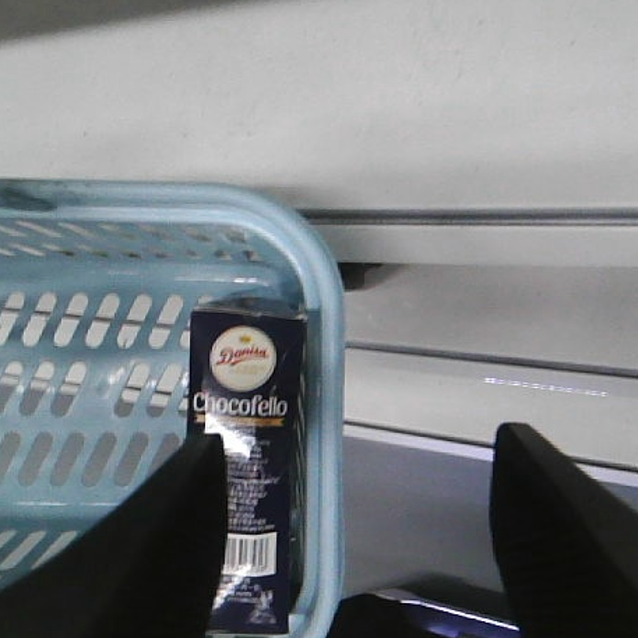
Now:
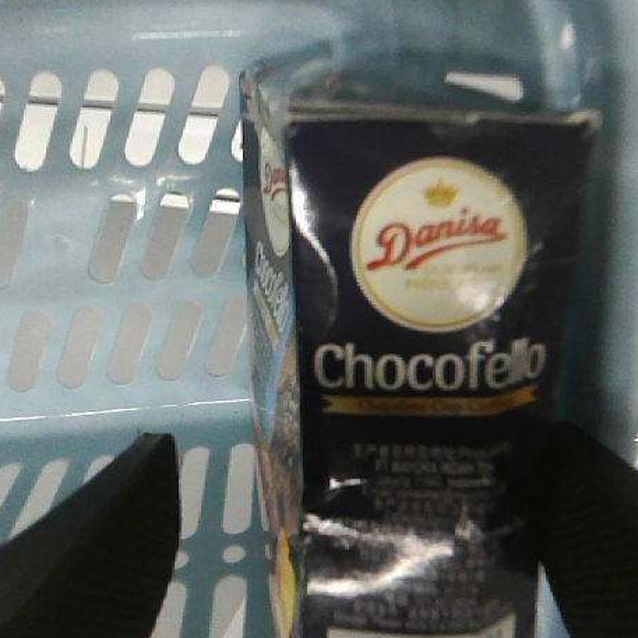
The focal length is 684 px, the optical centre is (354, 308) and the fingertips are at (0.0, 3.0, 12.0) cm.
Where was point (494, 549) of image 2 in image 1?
[261, 489]
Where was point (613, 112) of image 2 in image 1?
[320, 324]
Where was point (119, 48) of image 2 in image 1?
[154, 283]
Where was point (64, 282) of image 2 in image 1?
[99, 415]
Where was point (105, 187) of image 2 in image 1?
[134, 359]
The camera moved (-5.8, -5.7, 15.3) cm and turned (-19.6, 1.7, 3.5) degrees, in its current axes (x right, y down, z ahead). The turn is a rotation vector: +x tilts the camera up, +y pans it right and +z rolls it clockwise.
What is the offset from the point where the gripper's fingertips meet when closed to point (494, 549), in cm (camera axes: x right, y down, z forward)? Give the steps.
Same point in image 1: (261, 489)
Lens distortion: small
With the camera's turn undone = (261, 489) rotated by (19.6, -1.7, -3.5) degrees = (247, 257)
Parallax in y = 257 − 549 = -292 px
Pixels from centre = 257 − 308 = -51 px
Depth = (focal length × move down − pixels from centre × move ahead) / parallax = (684 × (-5.7) − (-51) × 15.3) / (-292) = (-3898.8 − (-780.3)) / (-292) = -3118.5 / (-292) = 10.7 cm
Right of the camera = (x − centre x) × depth / focal length = (494 − 354) × 10.7 / 684 = 2.2 cm
Down from the camera = (y − centre y) × depth / focal length = (549 − 308) × 10.7 / 684 = 3.8 cm
Offset = (right, down, depth) − fingertips = (2.2, 3.8, 10.7) − (0.0, 3.0, 12.0) = (2.2, 0.8, -1.3) cm
Between the fingers? maybe
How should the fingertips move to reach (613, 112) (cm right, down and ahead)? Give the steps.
Same point in image 1: (320, 324)
Lens distortion: small
With the camera's turn undone = (320, 324) rotated by (19.6, -1.7, -3.5) degrees = (291, 85)
Parallax in x = 291 − 613 = -322 px
Pixels from centre = 291 − 354 = -63 px
Depth = (focal length × move right − pixels from centre × move ahead) / parallax = (684 × (-5.8) − (-63) × 15.3) / (-322) = (-3967.2 − (-963.9)) / (-322) = -3003.3 / (-322) = 9.3 cm
Right of the camera = (x − centre x) × depth / focal length = (613 − 354) × 9.3 / 684 = 3.5 cm
Down from the camera = (y − centre y) × depth / focal length = (112 − 308) × 9.3 / 684 = -2.7 cm
Offset = (right, down, depth) − fingertips = (3.5, -2.7, 9.3) − (0.0, 3.0, 12.0) = (3.5, -5.7, -2.7) cm
Between the fingers? no
